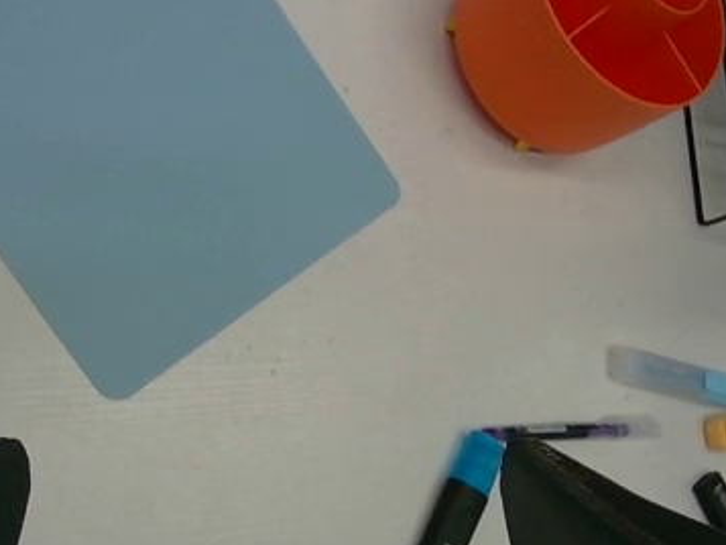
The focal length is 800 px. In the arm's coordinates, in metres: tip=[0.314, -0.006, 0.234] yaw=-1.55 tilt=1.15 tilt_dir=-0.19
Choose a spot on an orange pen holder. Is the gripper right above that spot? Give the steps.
Orange pen holder: at (586, 25)
Going straight down, the gripper lands at: (59, 503)
Error right in the image ≈ 0.259 m
Error up in the image ≈ 0.266 m
Image right, in the arm's axes = (cos(yaw), sin(yaw)) = (cos(-1.55), sin(-1.55)) = (0.021, -1.000)
Image up, in the arm's axes = (-sin(yaw), cos(yaw)) = (1.000, 0.021)
Move = error right × image right + error up × image up = 0.259 × (0.021, -1.000) + 0.266 × (1.000, 0.021) = (0.271, -0.253) m
Goal = tip + move = (0.314, -0.006) + (0.271, -0.253) = (0.585, -0.259) m
Distance to move = √(0.271² + (-0.253)²) = 0.371 m
Lined up (within 0.02 m)? 0.371 ≥ 0.02, so no
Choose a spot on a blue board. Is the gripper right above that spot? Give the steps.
Blue board: at (68, 29)
Going straight down, the gripper lands at: (59, 503)
Error right in the image ≈ -0.011 m
Error up in the image ≈ 0.238 m
Image right, in the arm's axes = (cos(yaw), sin(yaw)) = (cos(-1.55), sin(-1.55)) = (0.021, -1.000)
Image up, in the arm's axes = (-sin(yaw), cos(yaw)) = (1.000, 0.021)
Move = error right × image right + error up × image up = -0.011 × (0.021, -1.000) + 0.238 × (1.000, 0.021) = (0.238, 0.016) m
Goal = tip + move = (0.314, -0.006) + (0.238, 0.016) = (0.552, 0.010) m
Distance to move = √(0.238² + 0.016²) = 0.239 m
Lined up (within 0.02 m)? 0.239 ≥ 0.02, so no
